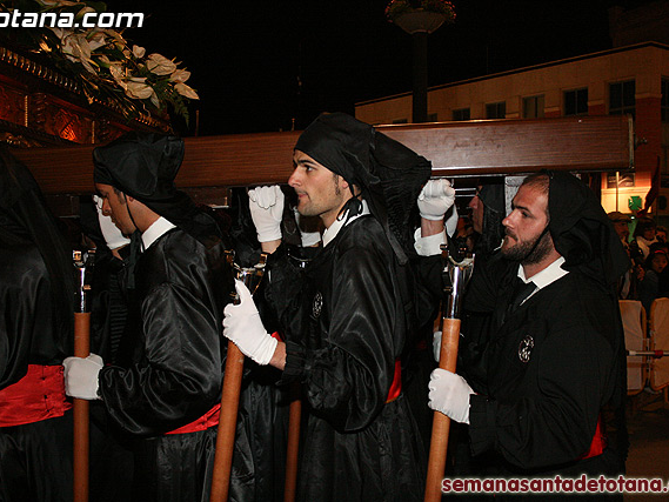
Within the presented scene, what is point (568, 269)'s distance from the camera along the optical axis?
2.31 metres

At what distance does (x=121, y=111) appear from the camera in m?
3.79

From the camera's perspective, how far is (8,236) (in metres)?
2.62

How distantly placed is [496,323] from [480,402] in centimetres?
62

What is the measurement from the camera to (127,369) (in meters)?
2.29

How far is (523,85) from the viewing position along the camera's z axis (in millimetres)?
19201

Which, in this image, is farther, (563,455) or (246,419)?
(246,419)

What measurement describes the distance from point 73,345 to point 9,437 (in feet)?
1.48

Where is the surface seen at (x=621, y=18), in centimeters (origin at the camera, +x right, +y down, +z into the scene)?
(1006, -817, 2083)

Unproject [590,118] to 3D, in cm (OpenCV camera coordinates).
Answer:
(98, -51, 227)

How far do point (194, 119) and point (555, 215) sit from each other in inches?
180

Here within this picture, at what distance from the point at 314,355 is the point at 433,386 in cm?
42

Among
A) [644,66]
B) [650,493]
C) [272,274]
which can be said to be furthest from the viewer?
[644,66]

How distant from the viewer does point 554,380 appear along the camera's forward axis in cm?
204

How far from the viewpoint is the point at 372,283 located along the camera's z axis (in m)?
2.09

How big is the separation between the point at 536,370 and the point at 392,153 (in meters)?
0.96

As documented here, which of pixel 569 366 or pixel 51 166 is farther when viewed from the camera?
pixel 51 166

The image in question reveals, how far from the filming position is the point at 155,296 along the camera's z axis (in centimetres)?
223

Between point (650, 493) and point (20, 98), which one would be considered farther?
point (650, 493)

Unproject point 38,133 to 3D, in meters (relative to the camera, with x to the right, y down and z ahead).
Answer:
(-1.51, -0.60, 3.09)

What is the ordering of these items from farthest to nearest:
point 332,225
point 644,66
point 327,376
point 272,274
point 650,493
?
point 644,66, point 650,493, point 272,274, point 332,225, point 327,376

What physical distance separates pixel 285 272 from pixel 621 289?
6002 millimetres

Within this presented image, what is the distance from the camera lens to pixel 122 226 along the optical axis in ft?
8.24
